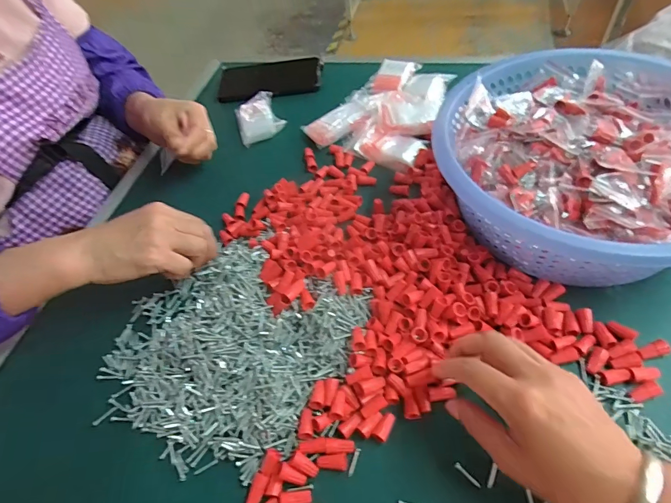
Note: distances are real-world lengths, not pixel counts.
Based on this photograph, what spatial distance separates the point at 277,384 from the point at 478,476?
0.170 metres

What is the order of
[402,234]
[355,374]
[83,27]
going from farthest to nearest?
[83,27]
[402,234]
[355,374]

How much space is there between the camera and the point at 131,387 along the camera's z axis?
362 mm

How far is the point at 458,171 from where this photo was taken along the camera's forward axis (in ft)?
1.122

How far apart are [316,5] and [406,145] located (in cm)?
237.4

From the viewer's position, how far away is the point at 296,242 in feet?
1.353

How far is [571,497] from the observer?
21.9 cm

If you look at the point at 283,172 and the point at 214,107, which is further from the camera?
the point at 214,107

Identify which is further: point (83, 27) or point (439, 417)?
point (83, 27)

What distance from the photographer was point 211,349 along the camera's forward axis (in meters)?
0.358

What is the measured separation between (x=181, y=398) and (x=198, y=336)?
5.5 centimetres

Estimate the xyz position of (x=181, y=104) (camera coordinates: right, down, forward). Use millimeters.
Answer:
(-195, -185, 499)

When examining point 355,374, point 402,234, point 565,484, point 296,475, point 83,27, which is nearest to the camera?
point 565,484

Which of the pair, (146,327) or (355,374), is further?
(146,327)

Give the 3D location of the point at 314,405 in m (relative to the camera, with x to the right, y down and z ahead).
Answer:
(-0.017, 0.125, 0.322)

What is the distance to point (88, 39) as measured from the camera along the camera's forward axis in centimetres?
59.3

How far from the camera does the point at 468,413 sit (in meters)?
0.281

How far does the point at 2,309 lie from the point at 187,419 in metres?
0.179

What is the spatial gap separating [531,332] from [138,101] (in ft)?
1.777

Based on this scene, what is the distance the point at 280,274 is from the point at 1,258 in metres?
0.234

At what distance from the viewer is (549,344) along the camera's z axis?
33.8 centimetres

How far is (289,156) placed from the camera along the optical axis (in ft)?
1.935

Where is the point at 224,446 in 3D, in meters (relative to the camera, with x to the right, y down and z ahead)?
(-0.091, 0.159, 0.323)
